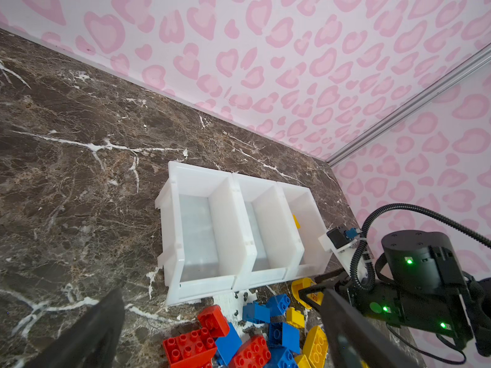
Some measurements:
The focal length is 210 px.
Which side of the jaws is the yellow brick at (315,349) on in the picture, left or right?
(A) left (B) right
B
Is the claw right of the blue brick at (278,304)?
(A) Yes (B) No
B
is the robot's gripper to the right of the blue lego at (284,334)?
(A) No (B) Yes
A
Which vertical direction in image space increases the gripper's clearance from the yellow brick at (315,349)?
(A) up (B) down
A
